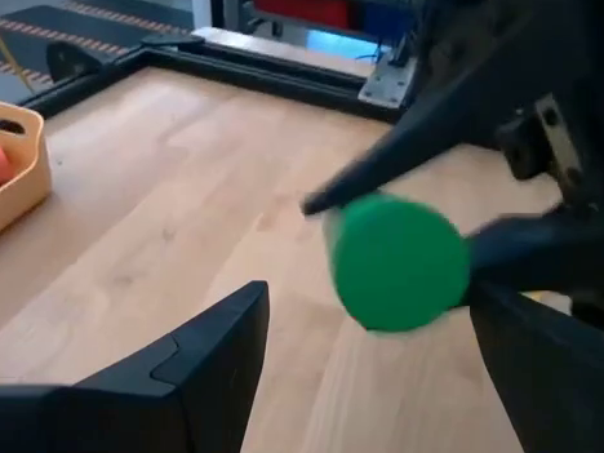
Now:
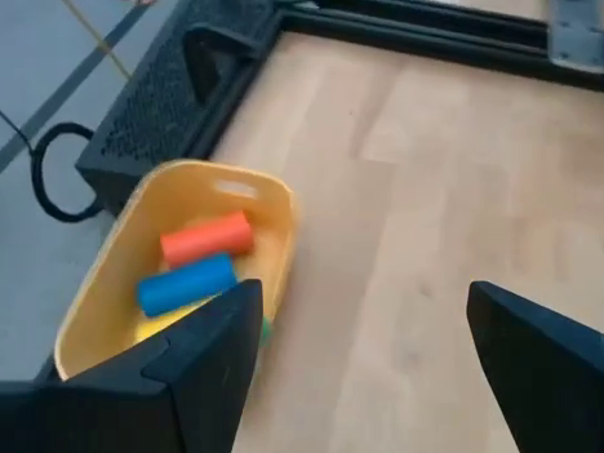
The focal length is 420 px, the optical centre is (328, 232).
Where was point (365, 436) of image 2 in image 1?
[35, 335]
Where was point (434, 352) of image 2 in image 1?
[147, 278]
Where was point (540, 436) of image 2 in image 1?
on the gripper
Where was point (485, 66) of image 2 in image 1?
[307, 101]
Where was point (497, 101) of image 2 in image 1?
[307, 123]
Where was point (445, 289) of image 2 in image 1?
[187, 235]
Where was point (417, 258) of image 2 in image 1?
[173, 212]
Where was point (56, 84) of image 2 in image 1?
hidden
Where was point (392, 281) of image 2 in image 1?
[139, 225]
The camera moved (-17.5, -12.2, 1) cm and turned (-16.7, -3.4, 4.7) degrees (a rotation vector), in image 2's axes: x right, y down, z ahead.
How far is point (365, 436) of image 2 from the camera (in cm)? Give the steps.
In image 1: (35, 335)
Lens distortion: small
Without the rotation = (35, 335) rotated by (16.7, 3.4, -4.7) degrees = (84, 230)
Shift in x = 84 - 365 = -281 px
Pixels from centre = 84 - 328 = -244 px
Depth = (focal length * move right - pixels from centre * move ahead) / shift = (420 * (-17.5) - (-244) * 1) / (-281) = (-7350 - (-244)) / (-281) = -7106 / (-281) = 25.3 cm
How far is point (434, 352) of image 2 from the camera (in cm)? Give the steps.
In image 1: (147, 278)
Lens distortion: small
Without the rotation = (147, 278) rotated by (16.7, 3.4, -4.7) degrees = (174, 169)
Shift in x = 174 - 434 = -260 px
Pixels from centre = 174 - 328 = -154 px
Depth = (focal length * move right - pixels from centre * move ahead) / shift = (420 * (-17.5) - (-154) * 1) / (-260) = (-7350 - (-154)) / (-260) = -7196 / (-260) = 27.7 cm
